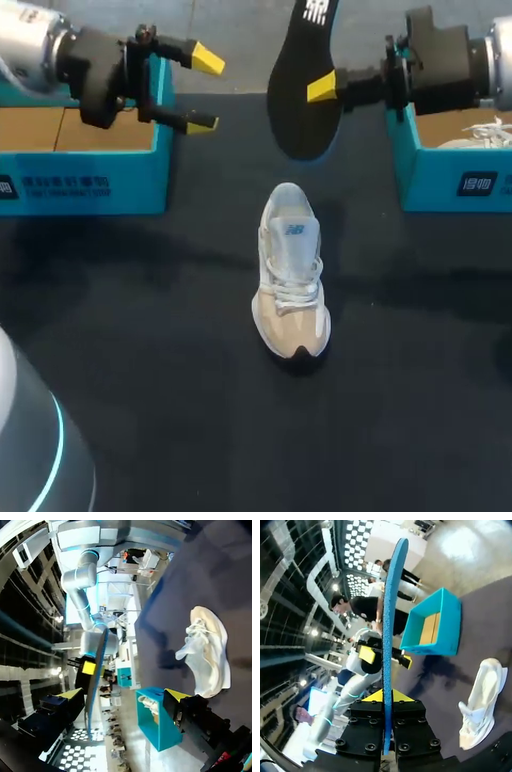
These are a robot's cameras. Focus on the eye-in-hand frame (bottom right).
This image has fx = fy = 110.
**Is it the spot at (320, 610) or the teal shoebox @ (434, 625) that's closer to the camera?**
teal shoebox @ (434, 625)

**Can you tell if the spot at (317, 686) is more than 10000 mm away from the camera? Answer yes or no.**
No.

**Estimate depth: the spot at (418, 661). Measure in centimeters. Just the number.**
72.1

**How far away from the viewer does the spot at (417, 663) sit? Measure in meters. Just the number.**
0.721

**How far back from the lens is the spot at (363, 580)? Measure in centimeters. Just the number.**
639.0

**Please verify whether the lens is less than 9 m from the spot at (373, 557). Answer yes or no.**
Yes.

